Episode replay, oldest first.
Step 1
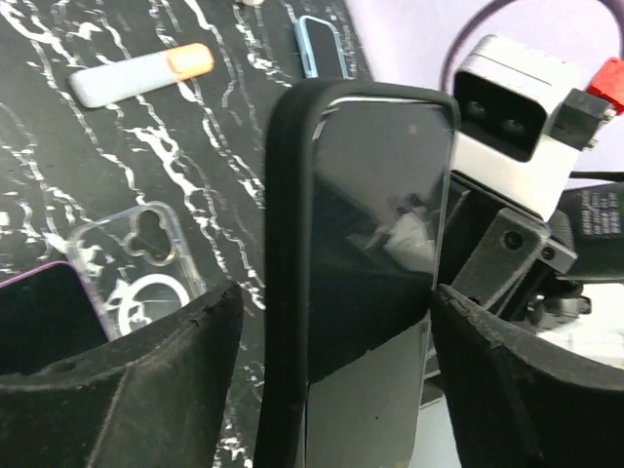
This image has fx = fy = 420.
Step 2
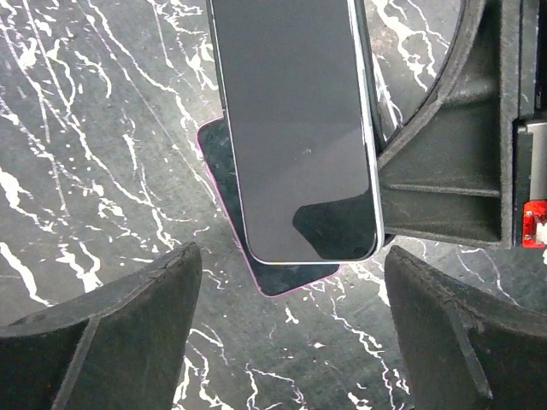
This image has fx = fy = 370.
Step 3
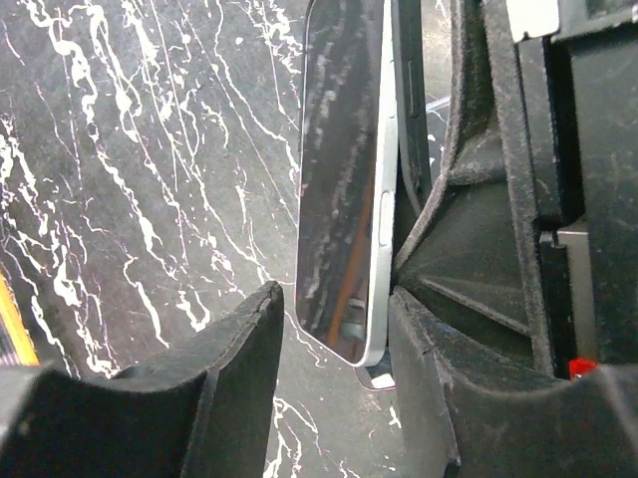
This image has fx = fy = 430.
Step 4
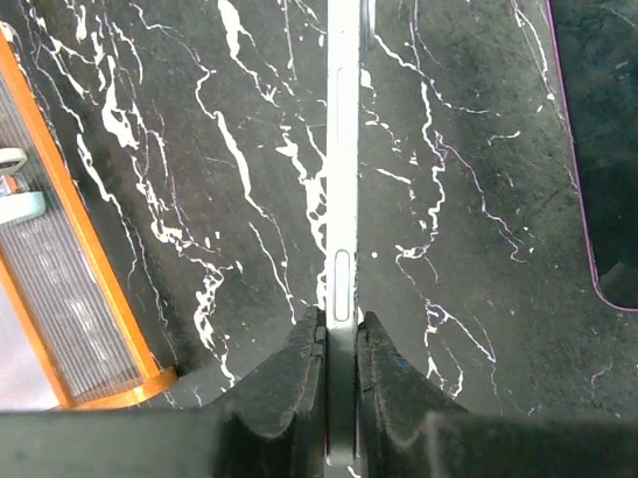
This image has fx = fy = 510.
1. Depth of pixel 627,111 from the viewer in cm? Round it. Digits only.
16
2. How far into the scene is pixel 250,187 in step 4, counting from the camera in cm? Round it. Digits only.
29
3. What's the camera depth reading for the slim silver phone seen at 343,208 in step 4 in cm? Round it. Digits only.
12
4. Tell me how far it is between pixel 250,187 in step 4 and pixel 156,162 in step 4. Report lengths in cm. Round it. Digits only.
8
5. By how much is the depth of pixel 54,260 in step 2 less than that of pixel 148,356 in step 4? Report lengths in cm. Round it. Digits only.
6
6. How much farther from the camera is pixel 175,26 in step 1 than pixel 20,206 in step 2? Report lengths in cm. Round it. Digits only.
5
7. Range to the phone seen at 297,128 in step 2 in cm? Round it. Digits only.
17
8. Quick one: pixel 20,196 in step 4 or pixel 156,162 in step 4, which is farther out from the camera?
pixel 20,196 in step 4
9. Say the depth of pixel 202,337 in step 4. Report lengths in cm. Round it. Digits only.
35
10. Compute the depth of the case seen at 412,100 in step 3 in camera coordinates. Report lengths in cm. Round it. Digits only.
14
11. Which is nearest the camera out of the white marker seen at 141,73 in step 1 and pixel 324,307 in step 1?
pixel 324,307 in step 1
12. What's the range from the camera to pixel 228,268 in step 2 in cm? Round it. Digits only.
30
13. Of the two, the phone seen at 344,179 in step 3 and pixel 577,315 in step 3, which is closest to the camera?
pixel 577,315 in step 3
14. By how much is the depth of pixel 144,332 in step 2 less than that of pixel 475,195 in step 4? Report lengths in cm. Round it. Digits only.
11
